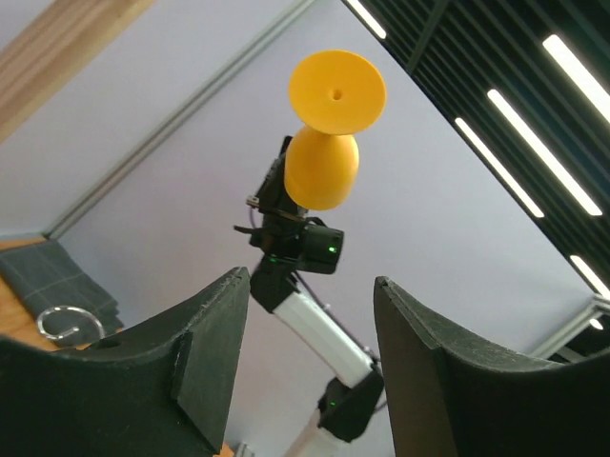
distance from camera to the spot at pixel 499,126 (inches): 110.2
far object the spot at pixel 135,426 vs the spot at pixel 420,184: spot at pixel 420,184
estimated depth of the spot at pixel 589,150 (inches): 84.6
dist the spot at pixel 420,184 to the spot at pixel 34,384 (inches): 35.9
